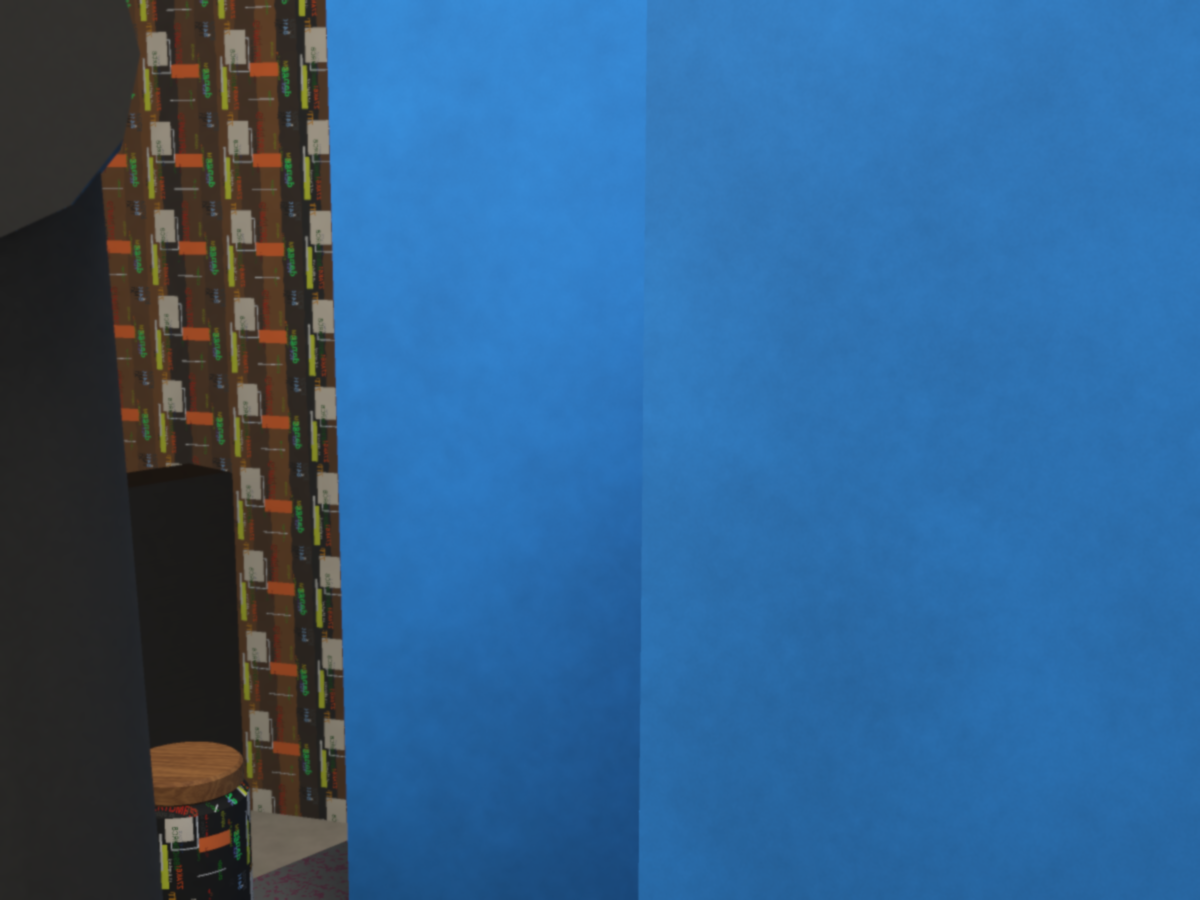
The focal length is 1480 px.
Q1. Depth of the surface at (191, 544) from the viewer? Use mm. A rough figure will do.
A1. Close to 2658 millimetres.

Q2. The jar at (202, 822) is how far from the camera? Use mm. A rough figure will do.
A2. Maybe 869 millimetres.

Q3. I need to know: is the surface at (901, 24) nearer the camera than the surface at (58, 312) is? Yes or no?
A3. no

